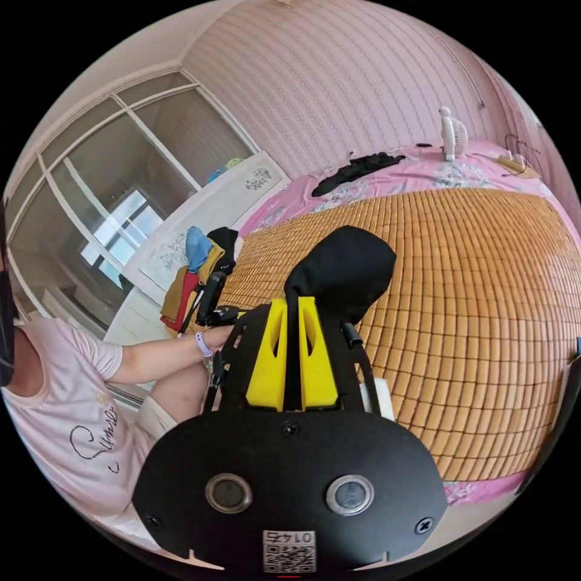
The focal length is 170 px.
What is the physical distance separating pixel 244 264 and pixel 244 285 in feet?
0.733

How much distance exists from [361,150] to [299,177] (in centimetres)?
84.0

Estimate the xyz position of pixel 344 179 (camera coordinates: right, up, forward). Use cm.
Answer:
(37.2, 83.0, 101.5)

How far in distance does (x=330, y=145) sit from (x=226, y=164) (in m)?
1.144

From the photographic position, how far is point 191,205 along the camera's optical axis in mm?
1261

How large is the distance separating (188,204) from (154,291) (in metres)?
0.822

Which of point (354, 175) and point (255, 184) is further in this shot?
point (255, 184)

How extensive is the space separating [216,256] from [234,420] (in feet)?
3.508

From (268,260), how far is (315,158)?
1522 millimetres

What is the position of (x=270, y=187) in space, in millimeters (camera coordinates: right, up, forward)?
(-247, 1265, 1755)

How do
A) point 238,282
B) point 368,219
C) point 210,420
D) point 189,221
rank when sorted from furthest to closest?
1. point 189,221
2. point 238,282
3. point 368,219
4. point 210,420

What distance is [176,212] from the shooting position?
1.185 meters

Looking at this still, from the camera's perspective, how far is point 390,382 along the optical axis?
0.855ft

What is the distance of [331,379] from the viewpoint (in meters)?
0.065

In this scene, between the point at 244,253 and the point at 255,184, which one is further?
the point at 255,184

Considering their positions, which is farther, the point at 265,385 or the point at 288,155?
the point at 288,155

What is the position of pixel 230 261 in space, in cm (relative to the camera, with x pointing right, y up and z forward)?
(-38.8, 22.1, 102.8)

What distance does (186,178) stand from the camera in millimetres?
1230

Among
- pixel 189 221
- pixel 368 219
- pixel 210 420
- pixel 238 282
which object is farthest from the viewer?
pixel 189 221

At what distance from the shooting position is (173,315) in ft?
3.111

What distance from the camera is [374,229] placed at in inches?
21.61

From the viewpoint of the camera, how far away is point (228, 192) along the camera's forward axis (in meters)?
1.467

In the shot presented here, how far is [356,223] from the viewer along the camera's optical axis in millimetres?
627
